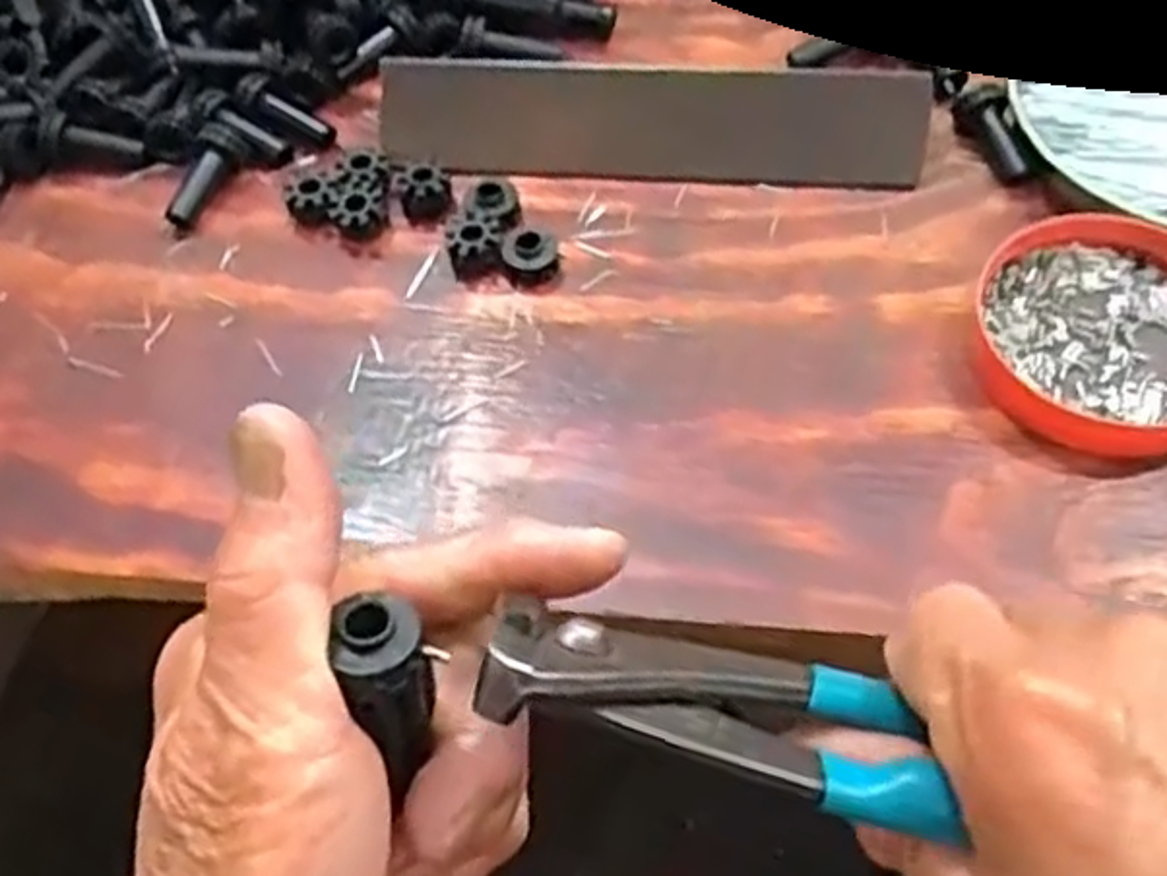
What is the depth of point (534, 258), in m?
0.385
